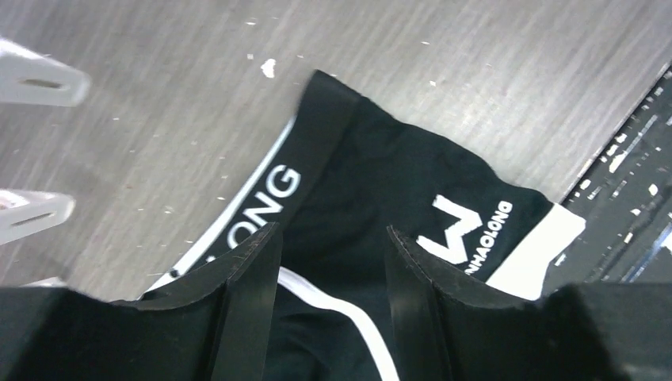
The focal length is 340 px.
The underwear is located 6.1 cm from the end effector's fingertips.
